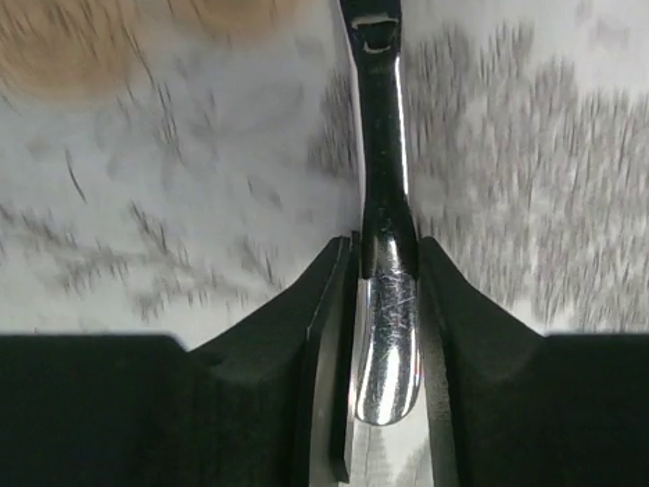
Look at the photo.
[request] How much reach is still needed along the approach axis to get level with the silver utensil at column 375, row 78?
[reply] The axial distance from the jaws to the silver utensil at column 375, row 78 is 1.6 centimeters.
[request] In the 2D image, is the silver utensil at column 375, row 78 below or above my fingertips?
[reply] The silver utensil at column 375, row 78 appears above the fingertips in the 2D image.
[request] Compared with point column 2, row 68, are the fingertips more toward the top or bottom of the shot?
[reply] The fingertips are closer to the bottom edge than point column 2, row 68.
